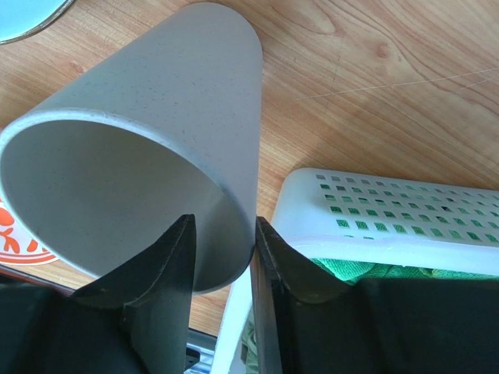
the white plastic lattice basket at column 357, row 217 fingertip range:
8 cm.
fingertip distance (the cup at column 129, row 154):
6 cm.
